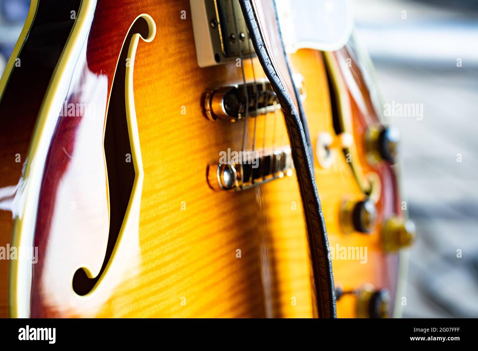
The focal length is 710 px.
Operator: What would the f-hole seen at (116,160) measure tip to tip?
A. 0.155 meters
B. 0.677 meters
C. 0.074 meters
D. 0.324 meters
Robot: A. 0.155 meters
Operator: distance from camera to the chrome hardware seen at (251,171)?
A. 0.455 meters
B. 0.810 meters
C. 0.256 meters
Robot: A. 0.455 meters
Operator: Give the depth of the f-hole seen at (116,160) relative to the camera.
A. 0.247 meters
B. 0.390 meters
C. 0.157 meters
D. 0.614 meters
Robot: B. 0.390 meters
